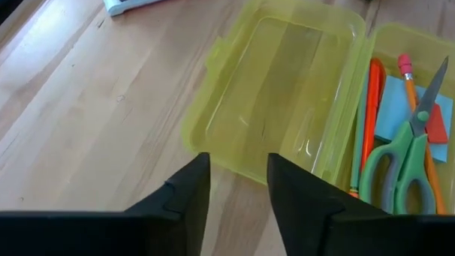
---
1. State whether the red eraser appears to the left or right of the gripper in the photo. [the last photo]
Right
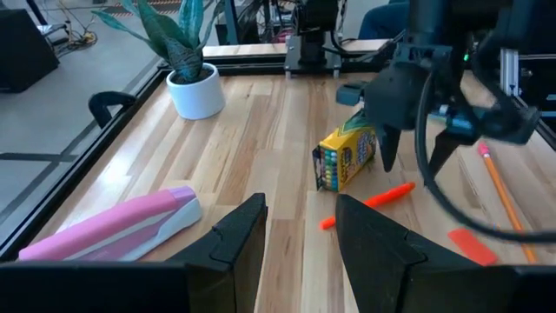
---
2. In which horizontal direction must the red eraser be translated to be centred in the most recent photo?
Left
